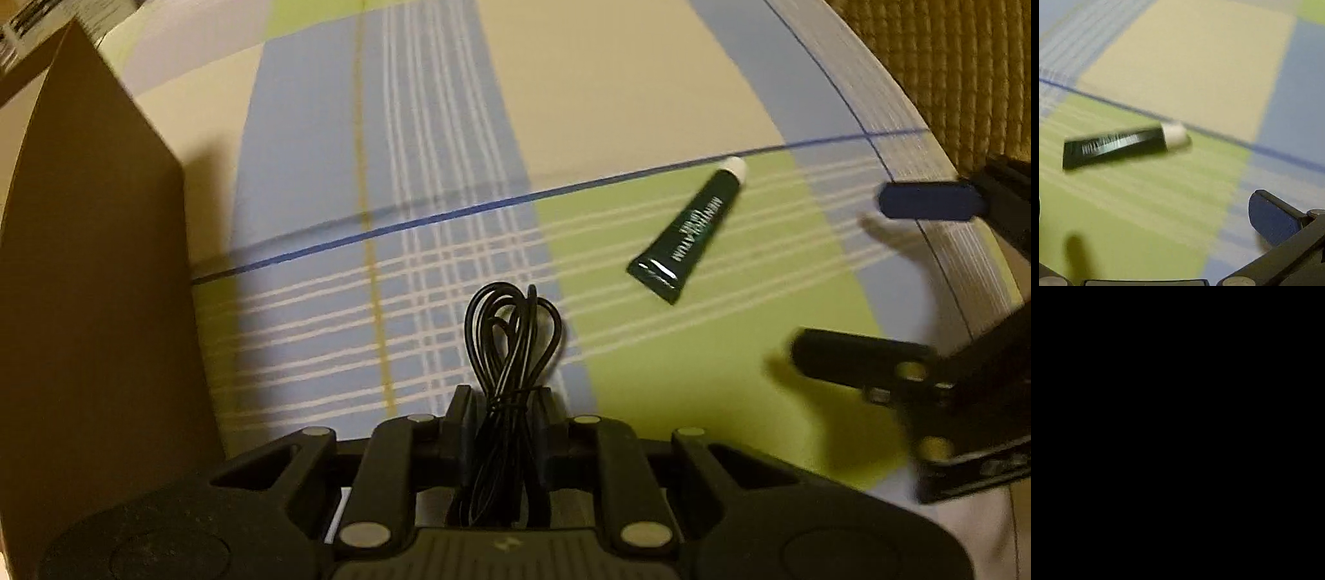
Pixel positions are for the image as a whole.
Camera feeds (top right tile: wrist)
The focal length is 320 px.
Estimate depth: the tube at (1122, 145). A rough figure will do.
21 cm

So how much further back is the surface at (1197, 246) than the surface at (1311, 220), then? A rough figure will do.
8 cm

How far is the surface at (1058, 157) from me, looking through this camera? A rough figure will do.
21 cm

